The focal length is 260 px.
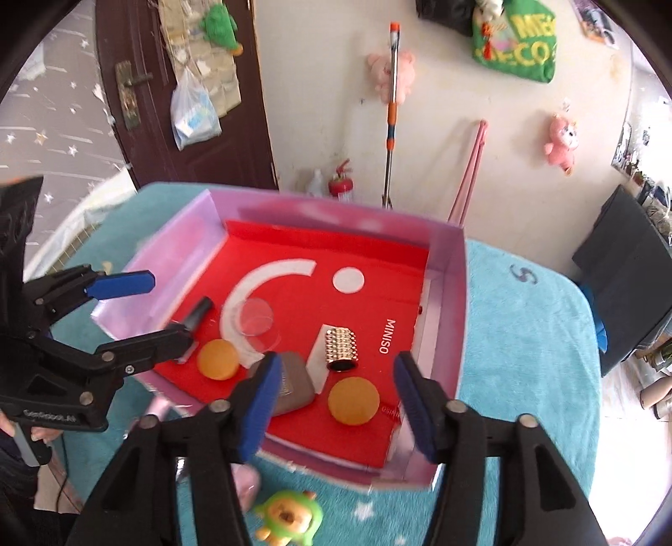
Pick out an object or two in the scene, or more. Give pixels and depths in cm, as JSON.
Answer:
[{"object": "orange disc", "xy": [354, 401], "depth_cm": 17.5}]

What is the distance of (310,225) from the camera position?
27.9cm

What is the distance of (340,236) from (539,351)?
25.1 cm

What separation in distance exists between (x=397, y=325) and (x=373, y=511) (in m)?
0.16

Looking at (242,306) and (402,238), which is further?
(402,238)

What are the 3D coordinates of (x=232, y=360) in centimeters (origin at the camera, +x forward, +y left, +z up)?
(19.8, 8.7, -5.8)

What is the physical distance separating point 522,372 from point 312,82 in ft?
4.23

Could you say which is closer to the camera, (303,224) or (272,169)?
(303,224)

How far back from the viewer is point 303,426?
180 millimetres

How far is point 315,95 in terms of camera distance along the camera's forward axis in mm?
950

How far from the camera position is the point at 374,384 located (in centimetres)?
19.9

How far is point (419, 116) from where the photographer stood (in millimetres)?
860

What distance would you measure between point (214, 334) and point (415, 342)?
0.631 feet

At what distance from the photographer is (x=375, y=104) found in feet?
2.94

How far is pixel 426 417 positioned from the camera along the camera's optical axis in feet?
0.23

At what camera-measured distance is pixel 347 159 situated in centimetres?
117.5

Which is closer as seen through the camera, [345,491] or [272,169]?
[345,491]

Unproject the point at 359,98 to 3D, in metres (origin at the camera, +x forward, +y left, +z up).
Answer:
(0.900, -0.099, 0.848)
